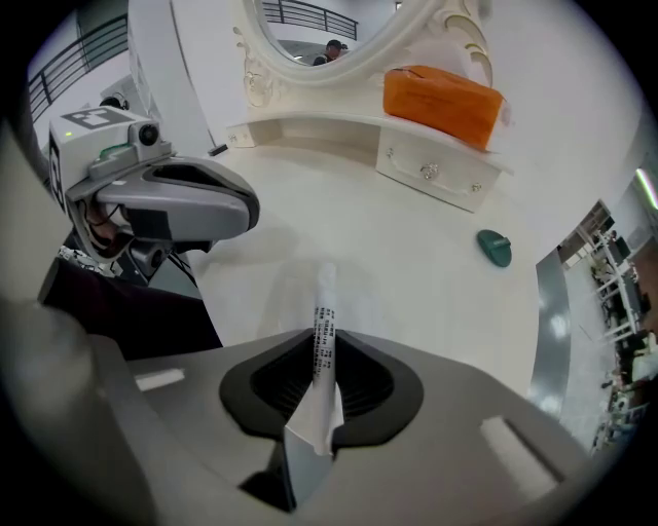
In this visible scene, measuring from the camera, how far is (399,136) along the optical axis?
16.7 cm

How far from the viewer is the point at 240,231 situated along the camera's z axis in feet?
0.273

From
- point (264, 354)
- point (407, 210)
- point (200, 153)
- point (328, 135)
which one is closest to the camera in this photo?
point (264, 354)

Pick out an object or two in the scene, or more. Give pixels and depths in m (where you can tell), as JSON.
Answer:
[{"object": "thin white sachet", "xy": [325, 307], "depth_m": 0.108}, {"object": "orange box", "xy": [441, 104]}]

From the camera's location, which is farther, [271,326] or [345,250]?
[345,250]

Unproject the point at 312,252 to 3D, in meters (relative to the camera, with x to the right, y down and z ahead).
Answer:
(-0.016, -0.007, 0.158)

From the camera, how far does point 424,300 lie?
0.120m

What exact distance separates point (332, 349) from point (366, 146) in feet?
1.281

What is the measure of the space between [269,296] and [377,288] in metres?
0.096

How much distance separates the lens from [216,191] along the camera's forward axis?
2.88 inches

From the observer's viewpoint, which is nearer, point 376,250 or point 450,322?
point 450,322

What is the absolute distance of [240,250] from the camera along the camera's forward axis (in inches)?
6.64

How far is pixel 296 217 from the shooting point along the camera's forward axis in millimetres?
190

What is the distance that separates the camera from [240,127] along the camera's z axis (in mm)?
342

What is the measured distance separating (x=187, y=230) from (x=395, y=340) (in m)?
0.153

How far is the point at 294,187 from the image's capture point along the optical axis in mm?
230

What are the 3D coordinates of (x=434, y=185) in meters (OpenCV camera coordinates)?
(0.148, -0.102, 0.181)

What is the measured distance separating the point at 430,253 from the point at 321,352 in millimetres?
140
